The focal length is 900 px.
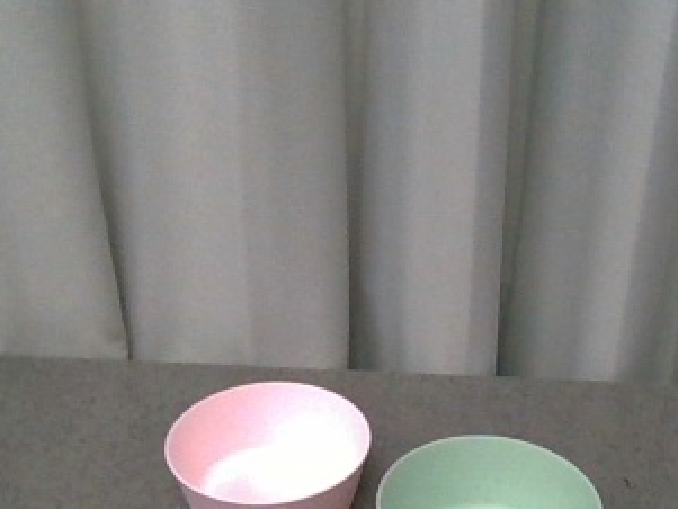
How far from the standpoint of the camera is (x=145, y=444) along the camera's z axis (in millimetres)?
593

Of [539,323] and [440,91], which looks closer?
[440,91]

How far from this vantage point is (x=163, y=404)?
2.088 feet

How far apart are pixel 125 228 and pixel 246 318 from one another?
11.1 cm

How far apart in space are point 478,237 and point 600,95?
0.402ft

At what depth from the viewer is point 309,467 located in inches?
22.04

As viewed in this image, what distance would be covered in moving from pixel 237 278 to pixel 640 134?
11.67 inches

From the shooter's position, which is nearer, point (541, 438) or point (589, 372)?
point (541, 438)

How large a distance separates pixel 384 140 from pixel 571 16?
5.68 inches

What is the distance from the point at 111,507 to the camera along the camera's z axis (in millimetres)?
534

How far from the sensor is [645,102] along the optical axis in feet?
1.934

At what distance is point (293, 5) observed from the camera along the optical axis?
22.54 inches

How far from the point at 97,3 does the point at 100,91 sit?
0.190 ft

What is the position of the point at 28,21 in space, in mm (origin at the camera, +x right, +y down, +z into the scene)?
(-195, -145, 586)

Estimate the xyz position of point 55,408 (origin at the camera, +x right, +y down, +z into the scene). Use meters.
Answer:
(-0.202, 0.110, 0.636)

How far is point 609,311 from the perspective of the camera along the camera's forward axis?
25.81 inches

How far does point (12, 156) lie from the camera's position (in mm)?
627

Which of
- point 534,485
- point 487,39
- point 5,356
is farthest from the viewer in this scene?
point 5,356

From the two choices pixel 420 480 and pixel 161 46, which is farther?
pixel 161 46

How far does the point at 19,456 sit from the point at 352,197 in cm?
28.9

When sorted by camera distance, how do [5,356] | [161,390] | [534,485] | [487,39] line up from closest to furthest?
[534,485] < [487,39] < [161,390] < [5,356]

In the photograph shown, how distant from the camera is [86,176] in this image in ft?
2.120

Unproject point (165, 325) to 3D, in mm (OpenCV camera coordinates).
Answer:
(-135, 56, 700)
